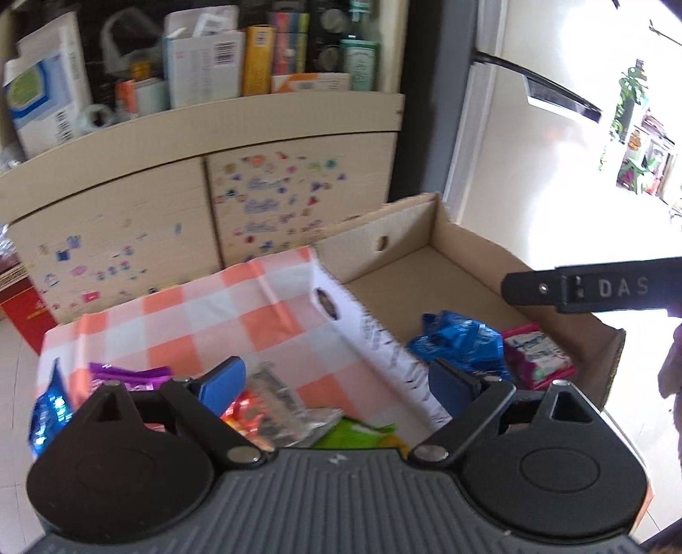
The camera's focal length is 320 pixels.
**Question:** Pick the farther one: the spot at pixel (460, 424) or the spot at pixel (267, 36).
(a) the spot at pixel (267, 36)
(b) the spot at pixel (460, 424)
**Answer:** a

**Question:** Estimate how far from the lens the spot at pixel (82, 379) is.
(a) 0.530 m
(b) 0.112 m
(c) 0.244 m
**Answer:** c

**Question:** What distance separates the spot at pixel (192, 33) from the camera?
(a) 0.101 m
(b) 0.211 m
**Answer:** b

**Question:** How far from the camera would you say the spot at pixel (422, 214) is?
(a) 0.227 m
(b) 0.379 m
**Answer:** b

